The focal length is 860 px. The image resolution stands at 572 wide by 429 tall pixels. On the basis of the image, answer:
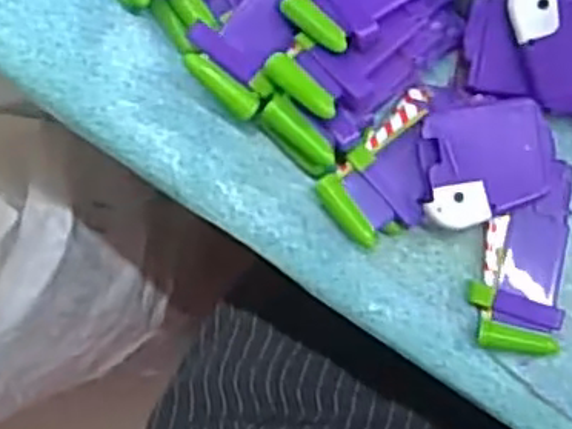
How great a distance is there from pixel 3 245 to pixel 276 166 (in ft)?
1.52

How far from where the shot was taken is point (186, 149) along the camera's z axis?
16.49 inches

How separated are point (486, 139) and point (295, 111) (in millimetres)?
86

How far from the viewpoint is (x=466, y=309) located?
0.40 meters

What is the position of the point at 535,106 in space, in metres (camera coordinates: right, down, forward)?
(0.113, -0.048, 0.378)

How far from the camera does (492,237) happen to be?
1.288ft

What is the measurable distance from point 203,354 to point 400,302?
0.786 ft

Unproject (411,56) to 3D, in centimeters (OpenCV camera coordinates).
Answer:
(5.8, -7.2, 39.1)

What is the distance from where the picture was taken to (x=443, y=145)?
372 mm

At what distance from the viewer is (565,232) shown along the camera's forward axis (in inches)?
15.38

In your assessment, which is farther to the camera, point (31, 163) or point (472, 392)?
point (31, 163)

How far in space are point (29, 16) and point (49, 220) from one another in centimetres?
35.5

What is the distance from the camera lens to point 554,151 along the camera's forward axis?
38.4cm

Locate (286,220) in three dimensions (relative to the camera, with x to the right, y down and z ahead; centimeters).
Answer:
(0.1, 0.3, 41.0)

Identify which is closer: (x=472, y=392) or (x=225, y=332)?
(x=472, y=392)

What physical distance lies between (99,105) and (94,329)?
0.43m

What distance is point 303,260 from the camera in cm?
40.8

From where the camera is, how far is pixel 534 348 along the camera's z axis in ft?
1.27

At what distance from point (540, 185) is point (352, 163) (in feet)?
0.28

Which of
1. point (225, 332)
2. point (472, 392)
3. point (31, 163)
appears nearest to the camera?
point (472, 392)

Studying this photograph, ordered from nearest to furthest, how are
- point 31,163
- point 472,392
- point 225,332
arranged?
point 472,392 → point 225,332 → point 31,163

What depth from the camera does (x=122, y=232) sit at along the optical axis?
2.683 ft
